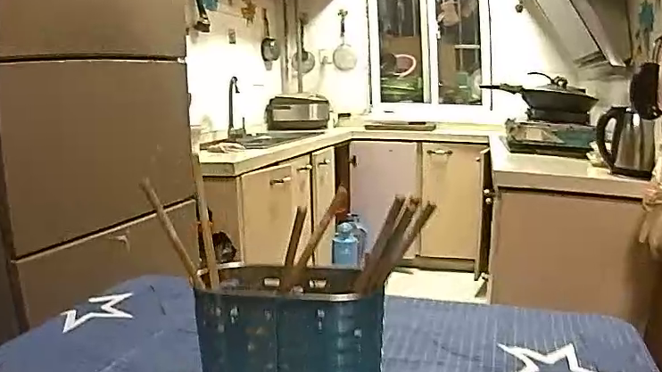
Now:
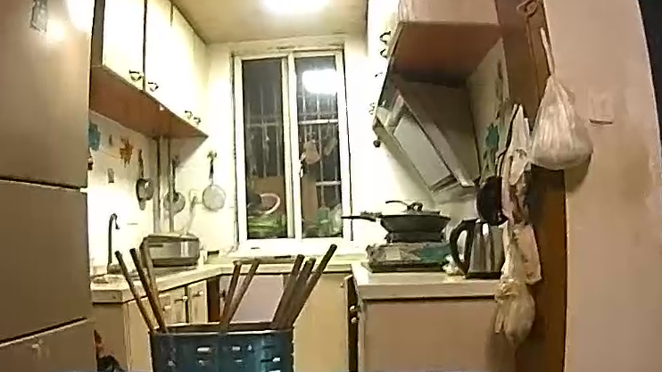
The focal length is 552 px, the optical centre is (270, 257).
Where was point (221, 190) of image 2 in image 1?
[353, 50]
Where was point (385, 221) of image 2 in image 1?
[527, 95]
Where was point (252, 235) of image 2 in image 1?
[386, 97]
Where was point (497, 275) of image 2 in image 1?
[646, 176]
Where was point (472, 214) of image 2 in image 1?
[622, 100]
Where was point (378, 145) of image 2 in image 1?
[521, 10]
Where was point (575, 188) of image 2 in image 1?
out of view
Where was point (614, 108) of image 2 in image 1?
out of view
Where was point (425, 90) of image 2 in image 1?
out of view
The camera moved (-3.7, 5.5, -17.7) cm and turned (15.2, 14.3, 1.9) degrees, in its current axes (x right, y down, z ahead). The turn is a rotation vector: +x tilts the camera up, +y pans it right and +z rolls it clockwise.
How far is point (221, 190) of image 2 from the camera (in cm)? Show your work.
Same point in image 1: (353, 50)
Lens distortion: too large to triangulate
Estimated depth ≈ 372.5 cm
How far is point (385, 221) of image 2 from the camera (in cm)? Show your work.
Same point in image 1: (527, 95)
Lens distortion: too large to triangulate
Estimated depth ≈ 237.9 cm
